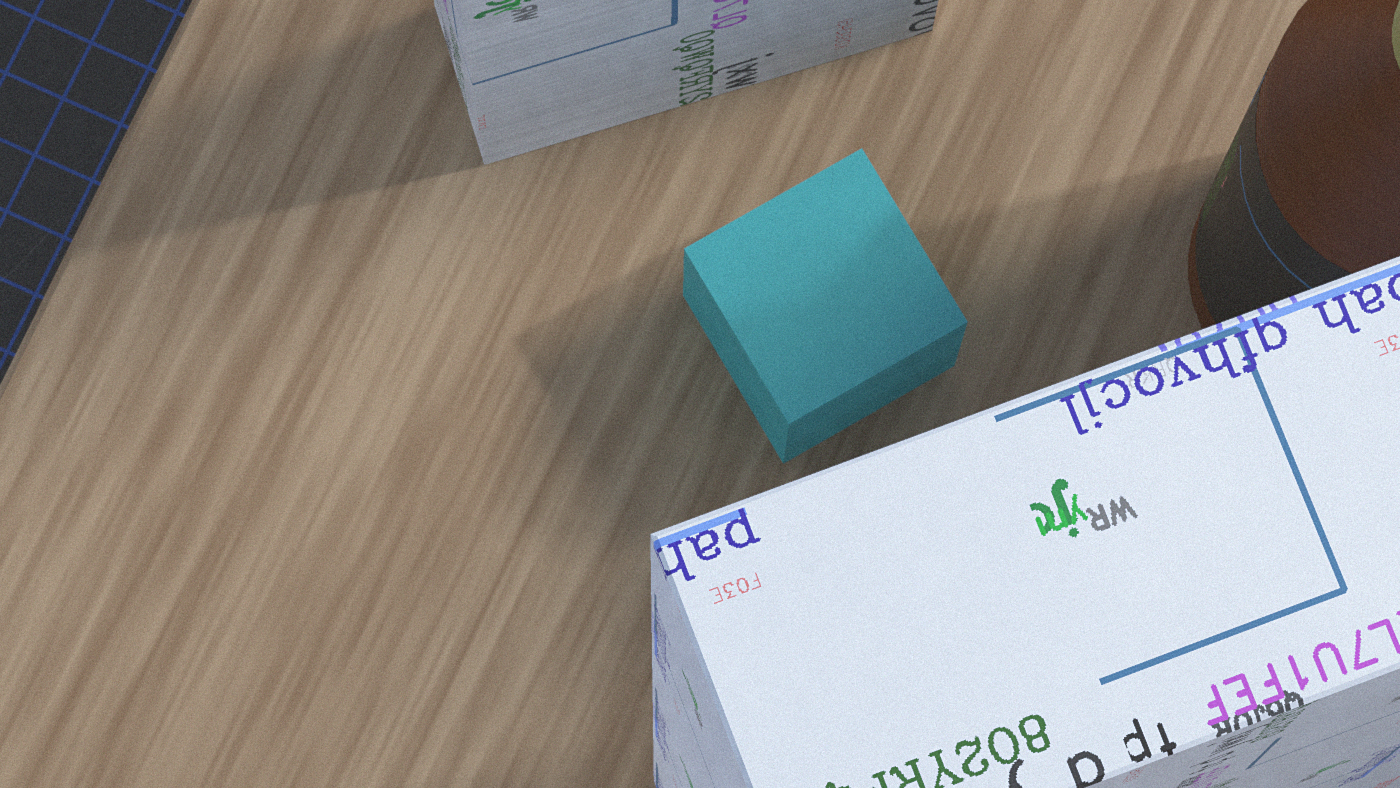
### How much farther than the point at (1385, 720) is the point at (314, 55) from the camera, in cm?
24

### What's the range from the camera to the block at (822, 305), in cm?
93

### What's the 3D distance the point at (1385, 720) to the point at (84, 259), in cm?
35

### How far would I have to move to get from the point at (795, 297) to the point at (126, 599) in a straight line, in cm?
16

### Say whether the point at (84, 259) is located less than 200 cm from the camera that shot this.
Yes.

